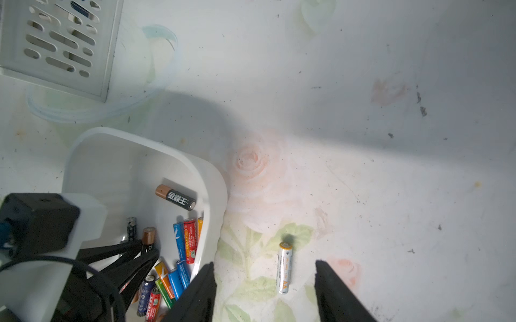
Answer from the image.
Query: The file organizer at (55,47): lateral and vertical shift needed to align the TCP?
Result: left 219 millimeters; up 107 millimeters
Query: How far does the file organizer at (55,47) lie from the point of view of this shot?
Result: around 193 millimeters
